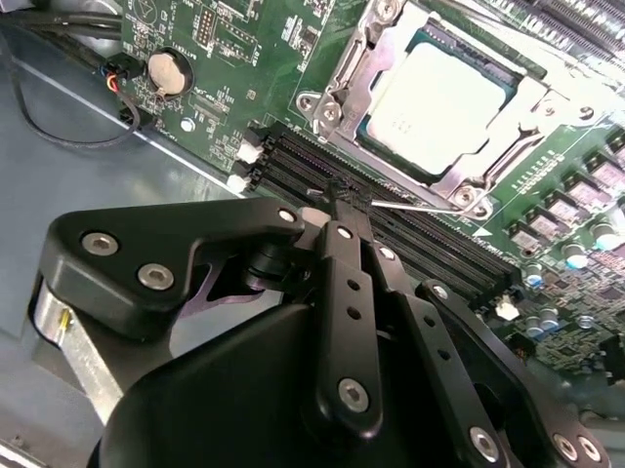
I'm wondering how far the point at [106, 33] is from the square silver-grey cpu seen at [444, 98].
Options: 11.6 centimeters | 17.2 centimeters | 25.7 centimeters
Answer: 17.2 centimeters
Guess how far the point at [106, 237] is from the lens.
Options: 2.1 centimeters | 3.9 centimeters | 7.4 centimeters | 13.9 centimeters
Answer: 7.4 centimeters
nearer the camera? the point at [172, 188] or the square silver-grey cpu seen at [444, 98]
Options: the point at [172, 188] | the square silver-grey cpu seen at [444, 98]
Answer: the square silver-grey cpu seen at [444, 98]
What depth does the camera see the thin silvery cpu cover seen at [527, 98] at?
Options: 54.6 centimeters | 27.4 centimeters | 6.9 centimeters | 13.8 centimeters
Answer: 13.8 centimeters
Answer this for the image: the point at [106, 33] closer to the camera than the point at [63, 273]?
Options: No | Yes
Answer: No
Who is nearer to the camera, the point at [121, 360] or the point at [134, 95]?
Options: the point at [134, 95] | the point at [121, 360]
Answer: the point at [121, 360]
What's the range from the camera to the point at [440, 335]?
Options: 8.9 centimeters | 5.4 centimeters
Answer: 8.9 centimeters
